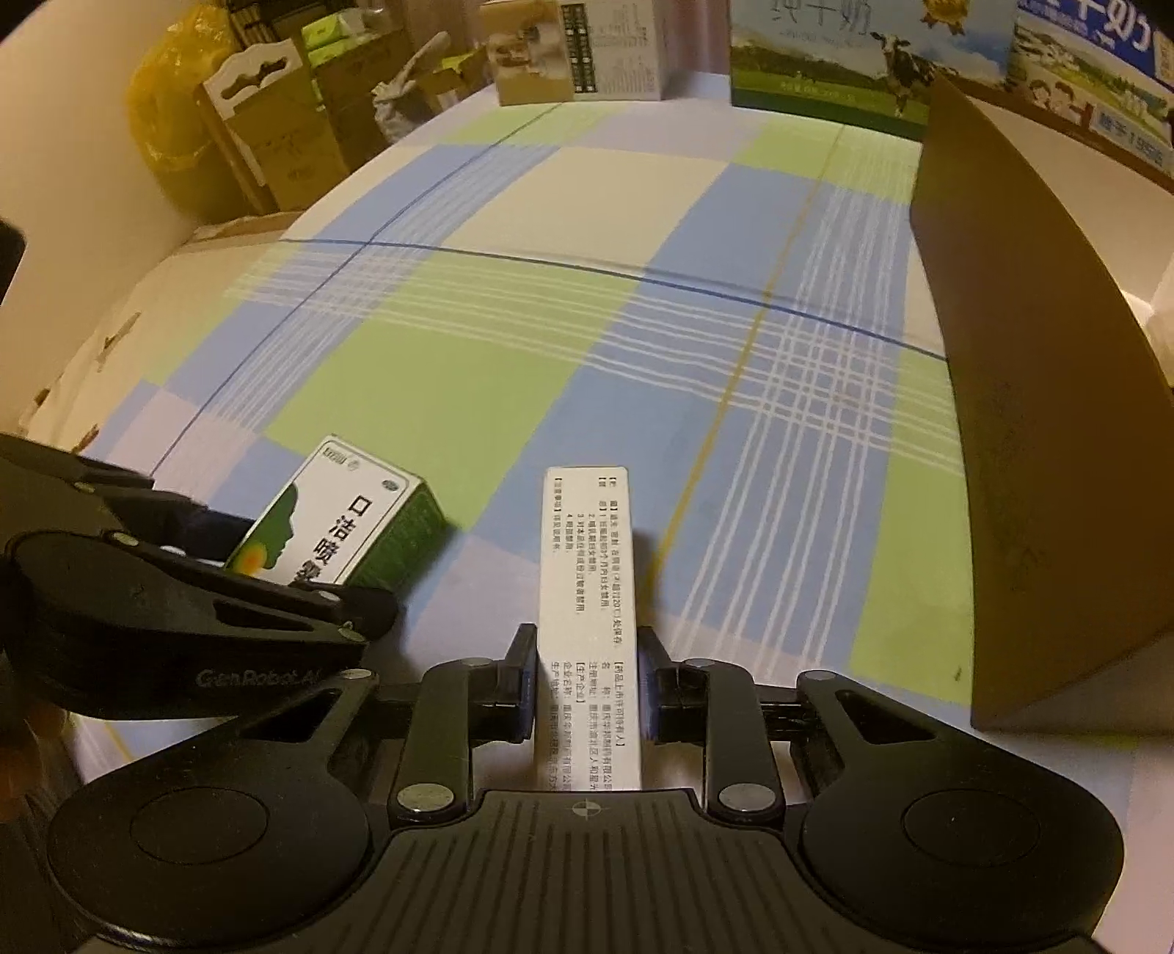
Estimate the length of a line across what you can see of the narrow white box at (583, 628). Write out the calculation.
Real size ≈ 2.3 cm
Edge pixels: (538, 628), (636, 628)
Size in the image = 636 - 538 = 98 px
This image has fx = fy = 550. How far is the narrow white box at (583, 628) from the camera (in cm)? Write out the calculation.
Distance from the camera = focal length · real size / size in the image = 550 · 2.3 / 98 = 12.9 cm
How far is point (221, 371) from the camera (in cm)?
29.7
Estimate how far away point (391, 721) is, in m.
0.09
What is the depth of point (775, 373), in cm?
23.4
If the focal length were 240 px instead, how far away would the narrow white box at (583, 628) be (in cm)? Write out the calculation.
Distance from the camera = focal length · real size / size in the image = 240 · 2.3 / 98 = 5.6 cm
